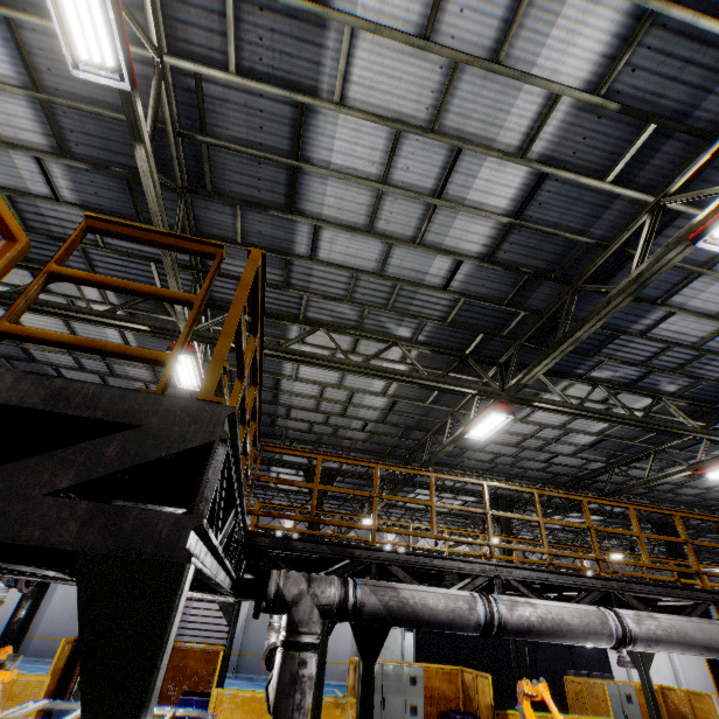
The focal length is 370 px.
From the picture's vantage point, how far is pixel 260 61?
493 cm

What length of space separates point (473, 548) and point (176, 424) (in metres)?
32.7

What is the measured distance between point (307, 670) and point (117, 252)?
26.5 feet

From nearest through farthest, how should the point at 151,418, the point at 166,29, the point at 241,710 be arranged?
the point at 151,418 → the point at 166,29 → the point at 241,710

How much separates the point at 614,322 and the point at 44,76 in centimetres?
1110

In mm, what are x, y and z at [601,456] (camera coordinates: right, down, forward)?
(9295, 3743, 14424)

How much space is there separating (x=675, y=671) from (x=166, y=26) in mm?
44146

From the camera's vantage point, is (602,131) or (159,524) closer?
(159,524)

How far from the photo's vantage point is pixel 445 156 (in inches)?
227

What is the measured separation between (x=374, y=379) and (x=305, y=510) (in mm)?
4070

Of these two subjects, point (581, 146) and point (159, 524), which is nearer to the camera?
point (159, 524)

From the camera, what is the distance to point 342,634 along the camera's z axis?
24.5 metres

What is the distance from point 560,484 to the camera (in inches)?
665

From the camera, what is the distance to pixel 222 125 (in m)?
5.62

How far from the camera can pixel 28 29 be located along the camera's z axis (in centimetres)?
483

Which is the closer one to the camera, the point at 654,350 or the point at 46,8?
the point at 46,8

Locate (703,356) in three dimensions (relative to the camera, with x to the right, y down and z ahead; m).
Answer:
(8.23, -0.07, 9.03)

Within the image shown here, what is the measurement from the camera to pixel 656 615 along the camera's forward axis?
18.5 ft

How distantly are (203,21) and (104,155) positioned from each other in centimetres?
285

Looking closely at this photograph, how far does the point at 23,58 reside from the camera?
5035 mm

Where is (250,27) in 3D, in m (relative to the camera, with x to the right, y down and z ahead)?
(-1.36, -4.14, 4.66)

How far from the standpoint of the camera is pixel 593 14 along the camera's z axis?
435 cm

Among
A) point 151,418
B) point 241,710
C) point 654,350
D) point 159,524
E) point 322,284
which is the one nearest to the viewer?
point 159,524
